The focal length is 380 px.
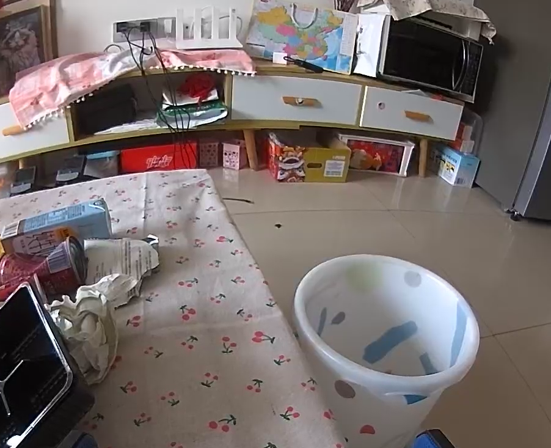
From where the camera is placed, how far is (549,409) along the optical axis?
58.3cm

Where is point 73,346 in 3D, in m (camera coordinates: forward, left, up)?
(0.211, 0.133, -0.073)

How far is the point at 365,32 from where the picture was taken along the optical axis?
51.28 inches

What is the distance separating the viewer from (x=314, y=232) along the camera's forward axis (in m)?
1.065

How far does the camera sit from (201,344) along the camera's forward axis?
272 millimetres

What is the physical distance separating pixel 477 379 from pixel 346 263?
487mm

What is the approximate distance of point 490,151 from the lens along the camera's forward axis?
149.9 cm

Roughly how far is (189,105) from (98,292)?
3.615 feet

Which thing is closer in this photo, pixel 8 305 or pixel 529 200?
pixel 8 305

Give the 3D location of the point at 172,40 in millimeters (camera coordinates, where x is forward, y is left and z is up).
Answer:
(1256, 358, 710)

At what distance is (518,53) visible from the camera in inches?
48.49

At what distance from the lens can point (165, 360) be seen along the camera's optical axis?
0.253m

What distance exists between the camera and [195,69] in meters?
1.152

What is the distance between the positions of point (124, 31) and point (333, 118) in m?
0.844

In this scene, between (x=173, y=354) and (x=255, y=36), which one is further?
(x=255, y=36)

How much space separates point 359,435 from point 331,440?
138 mm

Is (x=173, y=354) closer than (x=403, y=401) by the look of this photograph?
Yes
